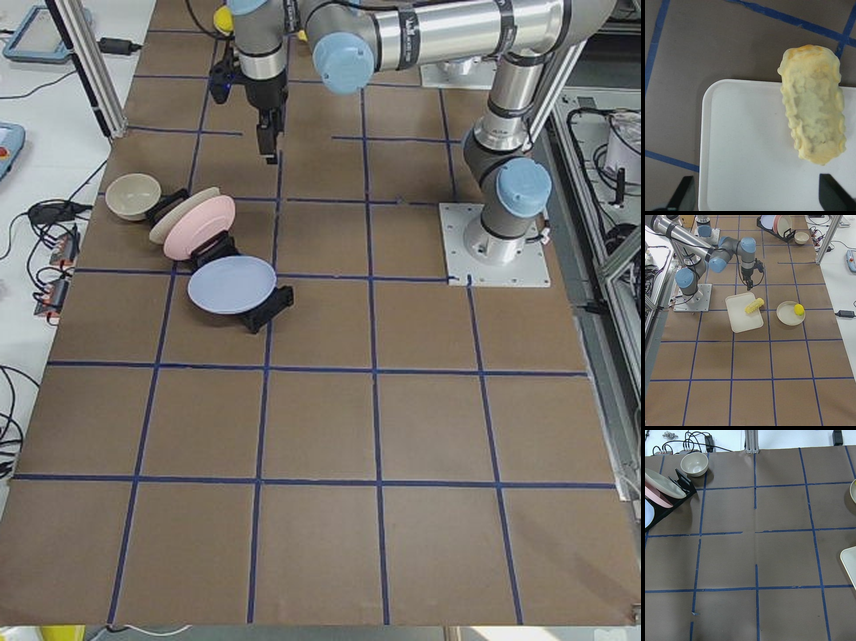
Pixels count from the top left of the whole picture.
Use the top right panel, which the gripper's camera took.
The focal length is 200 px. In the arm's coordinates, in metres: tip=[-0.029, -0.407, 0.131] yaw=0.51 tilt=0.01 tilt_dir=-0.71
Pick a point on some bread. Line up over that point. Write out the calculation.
Bread: at (814, 105)
Going straight down, the gripper lands at: (748, 135)
Offset right in the picture ≈ 0.073 m
Offset up in the picture ≈ 0.047 m
Picture right, in the arm's axes = (cos(yaw), sin(yaw)) = (cos(0.51), sin(0.51)) = (0.873, 0.488)
Picture up, in the arm's axes = (-sin(yaw), cos(yaw)) = (-0.488, 0.873)
Move = offset right × picture right + offset up × picture up = 0.073 × (0.873, 0.488) + 0.047 × (-0.488, 0.873) = (0.041, 0.077) m
Target = tip + move = (-0.029, -0.407) + (0.041, 0.077) = (0.012, -0.330) m
Length of the move = √(0.041² + 0.077²) = 0.087 m
Lined up before the move (within 0.02 m)? 0.087 ≥ 0.02, so no
